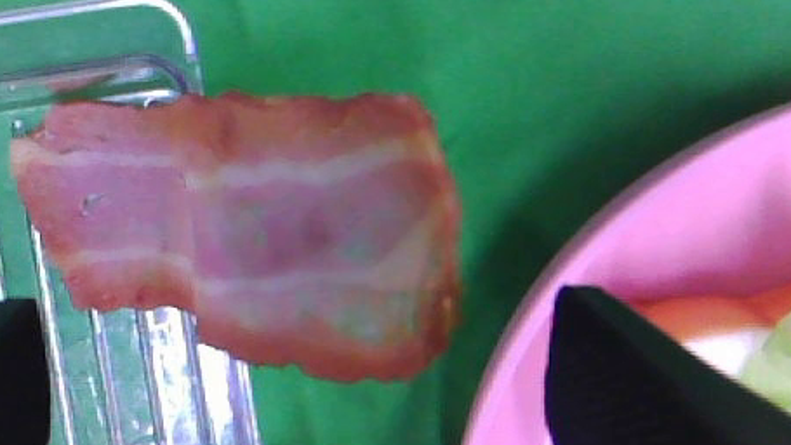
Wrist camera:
Relative to the hand, does the plate at column 744, row 212 fall on the left or right? Use a full sentence.
In the photo, the plate at column 744, row 212 is found to the right of the gripper.
Question for the scene: gripper goes 100 mm ahead in its facing direction — is the plate at column 744, row 212 still beyond it?
nope
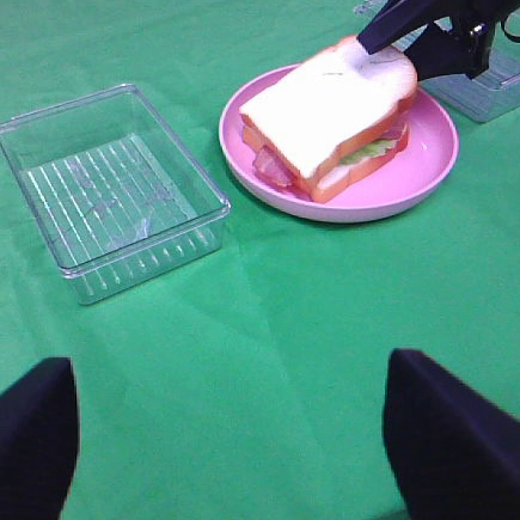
Relative to the hand, does the sandwich fall on the left or right? Use a full sentence.
In the photo, the sandwich is found to the right of the gripper.
Question for the scene: gripper goes 300 mm ahead in its facing direction — is the sandwich still beyond it?
yep
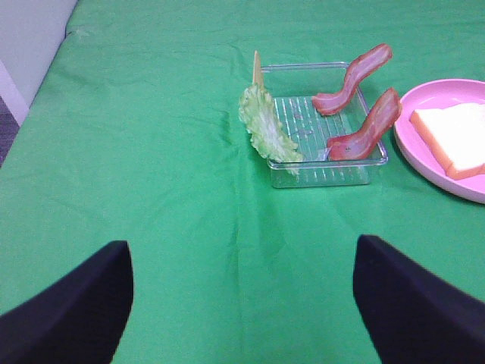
Relative to the hand, does the bread fall on the left or right? Use a full sentence.
In the photo, the bread is found to the right of the gripper.
Question for the scene: gripper goes 670 mm ahead in its facing direction — is the orange crust still beyond it?
nope
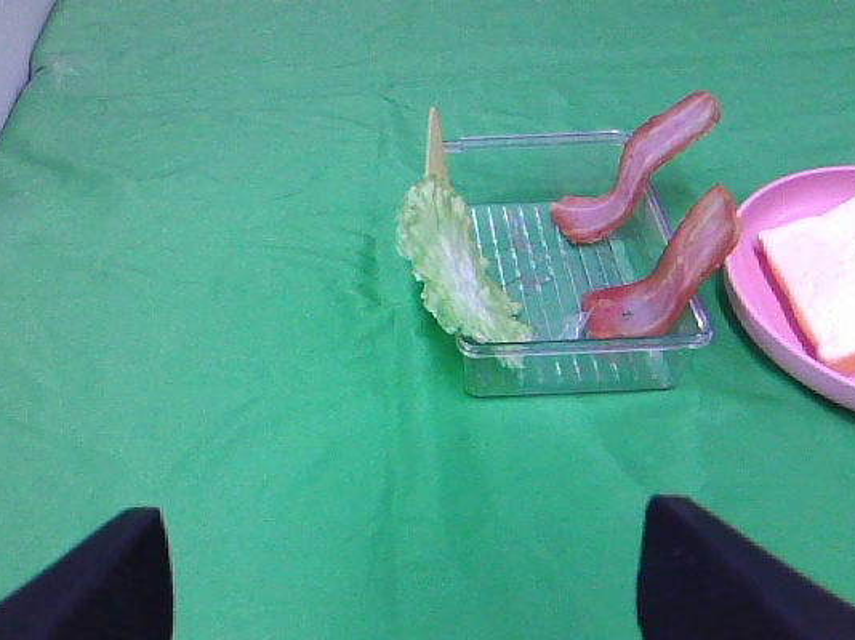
Relative to the hand, does the lettuce fall on the left or right? Use a full sentence.
In the photo, the lettuce is found to the right of the gripper.
Question for the scene: gripper goes 590 mm ahead in its facing direction — is the lettuce still beyond it?
nope
